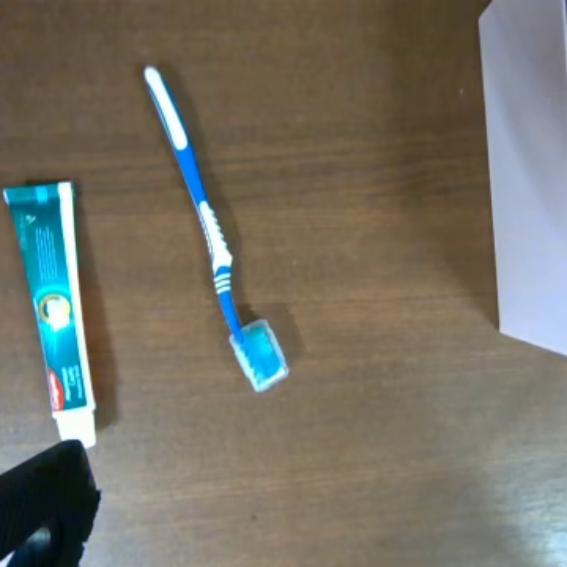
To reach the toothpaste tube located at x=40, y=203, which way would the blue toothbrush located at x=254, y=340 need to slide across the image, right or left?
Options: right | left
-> left
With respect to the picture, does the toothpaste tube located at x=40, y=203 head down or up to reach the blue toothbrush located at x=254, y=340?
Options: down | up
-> down
